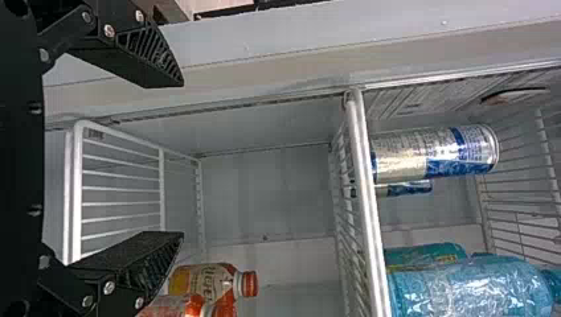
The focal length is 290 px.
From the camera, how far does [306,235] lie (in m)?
0.591

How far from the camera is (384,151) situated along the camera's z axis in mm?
284

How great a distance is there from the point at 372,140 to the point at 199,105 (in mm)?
187

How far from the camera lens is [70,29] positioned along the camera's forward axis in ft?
0.310

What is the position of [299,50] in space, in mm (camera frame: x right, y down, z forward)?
(12, -84, 225)

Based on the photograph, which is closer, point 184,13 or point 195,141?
point 195,141

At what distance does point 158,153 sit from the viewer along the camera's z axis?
1.483 ft

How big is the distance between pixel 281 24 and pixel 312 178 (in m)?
0.403

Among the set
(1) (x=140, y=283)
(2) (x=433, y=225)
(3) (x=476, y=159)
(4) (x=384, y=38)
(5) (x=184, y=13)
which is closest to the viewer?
(1) (x=140, y=283)

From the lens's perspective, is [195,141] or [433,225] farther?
[433,225]

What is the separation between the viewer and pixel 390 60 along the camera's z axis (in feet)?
0.809

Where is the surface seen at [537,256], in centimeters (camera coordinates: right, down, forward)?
(38.4, 15.2, 43.3)

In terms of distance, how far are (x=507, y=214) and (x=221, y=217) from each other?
0.533 m

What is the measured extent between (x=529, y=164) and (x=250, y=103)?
43.1 centimetres

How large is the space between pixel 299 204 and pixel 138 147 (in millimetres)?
327

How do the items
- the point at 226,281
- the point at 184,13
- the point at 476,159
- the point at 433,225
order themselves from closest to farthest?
1. the point at 476,159
2. the point at 226,281
3. the point at 433,225
4. the point at 184,13

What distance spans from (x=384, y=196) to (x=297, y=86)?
24.7 centimetres

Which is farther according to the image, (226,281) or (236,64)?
(226,281)

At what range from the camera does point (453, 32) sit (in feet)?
0.701

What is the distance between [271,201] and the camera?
0.603 m

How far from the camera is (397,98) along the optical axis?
35.1cm

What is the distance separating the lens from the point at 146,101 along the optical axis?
0.286 m

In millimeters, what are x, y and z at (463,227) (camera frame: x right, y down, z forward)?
(345, 137, 550)
